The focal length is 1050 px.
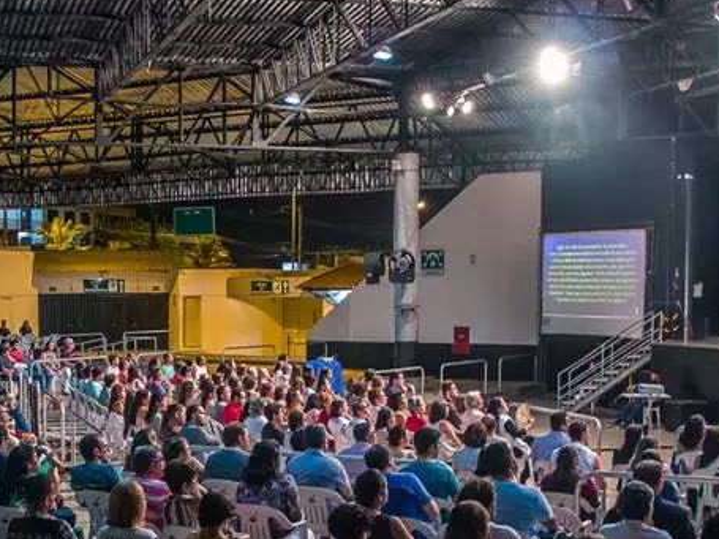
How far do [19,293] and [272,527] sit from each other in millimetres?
27173

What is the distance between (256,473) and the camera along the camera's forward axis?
601 centimetres

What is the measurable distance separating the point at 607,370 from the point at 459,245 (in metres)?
5.32

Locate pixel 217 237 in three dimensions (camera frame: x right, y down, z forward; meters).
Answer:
(-4.74, -1.05, 34.84)

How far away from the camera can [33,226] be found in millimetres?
33015

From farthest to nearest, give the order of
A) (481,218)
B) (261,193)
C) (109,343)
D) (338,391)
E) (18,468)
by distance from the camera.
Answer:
(109,343), (261,193), (481,218), (338,391), (18,468)

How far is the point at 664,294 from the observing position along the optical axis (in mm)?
19122

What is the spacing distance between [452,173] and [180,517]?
19.5 m

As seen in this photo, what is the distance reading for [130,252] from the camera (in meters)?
33.0

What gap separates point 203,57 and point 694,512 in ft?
44.0

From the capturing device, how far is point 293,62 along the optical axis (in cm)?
1857

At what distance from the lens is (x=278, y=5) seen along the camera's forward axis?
16.7m

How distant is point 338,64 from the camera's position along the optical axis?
16595 millimetres

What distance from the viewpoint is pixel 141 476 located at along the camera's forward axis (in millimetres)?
6591

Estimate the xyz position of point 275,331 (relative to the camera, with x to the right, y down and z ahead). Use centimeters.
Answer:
(-279, 204, 3485)

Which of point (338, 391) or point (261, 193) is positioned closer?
point (338, 391)

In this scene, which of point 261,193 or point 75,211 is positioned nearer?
point 261,193

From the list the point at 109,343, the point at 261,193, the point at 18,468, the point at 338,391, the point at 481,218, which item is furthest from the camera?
the point at 109,343

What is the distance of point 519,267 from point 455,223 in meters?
1.69

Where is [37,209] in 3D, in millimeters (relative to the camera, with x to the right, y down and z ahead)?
(-9909, -1853, 31662)

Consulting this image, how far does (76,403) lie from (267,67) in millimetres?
8653

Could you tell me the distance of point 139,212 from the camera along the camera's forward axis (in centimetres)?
3750

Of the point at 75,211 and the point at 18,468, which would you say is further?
the point at 75,211
